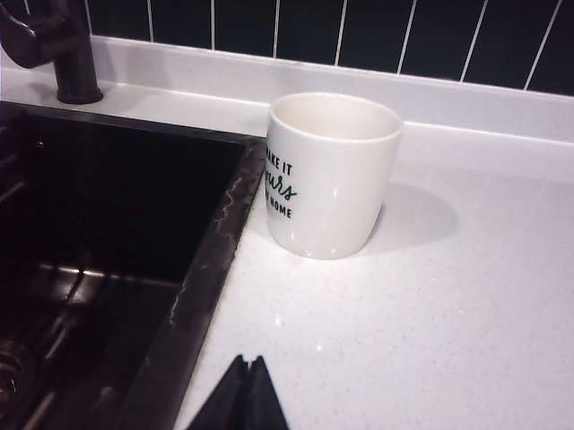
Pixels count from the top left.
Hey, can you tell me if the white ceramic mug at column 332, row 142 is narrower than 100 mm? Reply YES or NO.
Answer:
YES
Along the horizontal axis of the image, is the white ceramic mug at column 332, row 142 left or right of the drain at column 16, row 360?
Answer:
right
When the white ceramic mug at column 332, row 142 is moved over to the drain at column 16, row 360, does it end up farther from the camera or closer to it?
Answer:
farther
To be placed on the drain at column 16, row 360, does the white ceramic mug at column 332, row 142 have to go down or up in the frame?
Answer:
down
